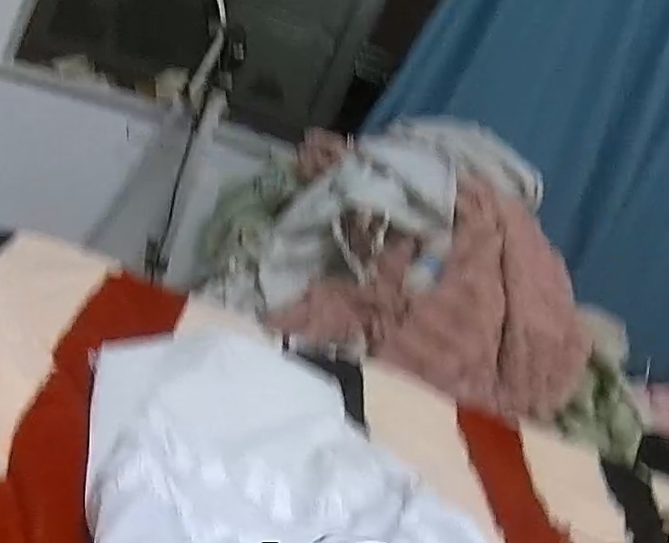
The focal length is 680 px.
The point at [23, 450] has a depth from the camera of thirty-five centimetres.
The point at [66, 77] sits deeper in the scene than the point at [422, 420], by one hundred one centimetres.
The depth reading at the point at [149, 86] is one hundred eighty-one centimetres.
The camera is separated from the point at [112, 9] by one hundred seventy-six centimetres.
